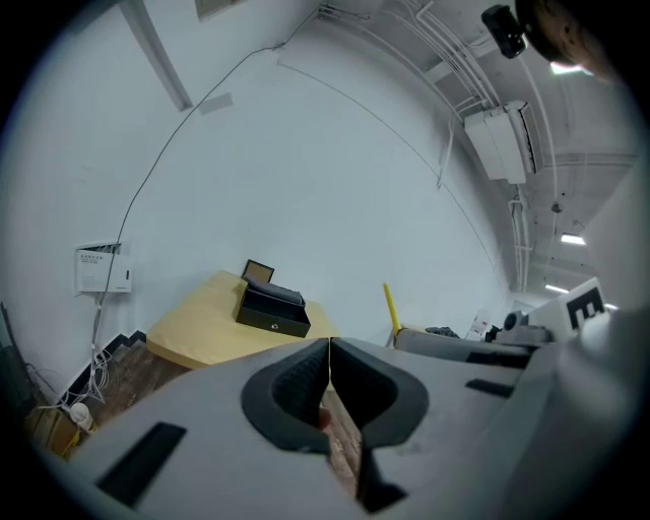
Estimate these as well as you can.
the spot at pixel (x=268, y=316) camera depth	43.4 centimetres.
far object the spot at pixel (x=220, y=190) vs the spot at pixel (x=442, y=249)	The spot at pixel (x=442, y=249).
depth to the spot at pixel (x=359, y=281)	103.0 centimetres.
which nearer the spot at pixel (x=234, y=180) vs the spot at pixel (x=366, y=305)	The spot at pixel (x=234, y=180).
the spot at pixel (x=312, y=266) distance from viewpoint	89.9 centimetres.
